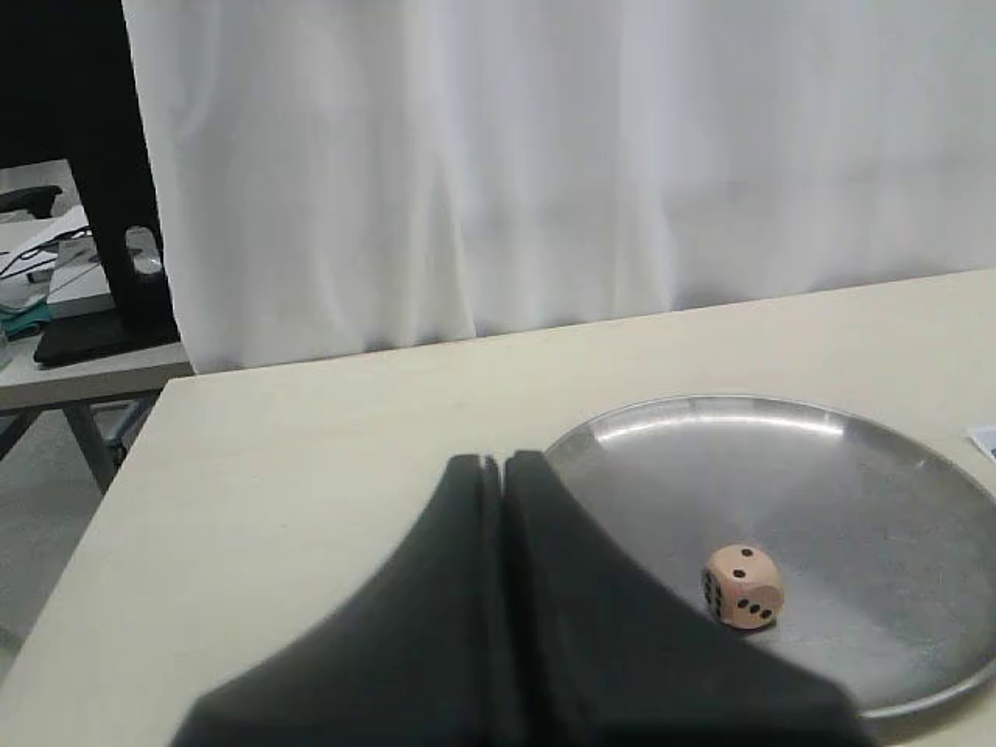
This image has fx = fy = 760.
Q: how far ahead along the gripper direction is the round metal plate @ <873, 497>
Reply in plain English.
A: The approach-axis offset between the TCP and the round metal plate @ <873, 497> is 28.7 cm.
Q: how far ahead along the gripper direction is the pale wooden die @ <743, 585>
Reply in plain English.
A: The approach-axis offset between the TCP and the pale wooden die @ <743, 585> is 19.3 cm.
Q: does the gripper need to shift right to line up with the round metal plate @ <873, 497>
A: Yes
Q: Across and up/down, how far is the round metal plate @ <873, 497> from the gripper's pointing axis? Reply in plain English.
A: In the gripper's frame, pointing the fingers straight at the round metal plate @ <873, 497> calls for a shift of 21.8 cm right and 17.1 cm down.
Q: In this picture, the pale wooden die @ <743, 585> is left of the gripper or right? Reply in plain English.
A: Aligning the TCP with the pale wooden die @ <743, 585> requires a shift to the right.
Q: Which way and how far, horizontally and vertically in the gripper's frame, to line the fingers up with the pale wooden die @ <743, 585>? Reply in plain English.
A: The sideways and vertical offset from the gripper's axis to the pale wooden die @ <743, 585> is 11.3 cm right and 16.0 cm down.
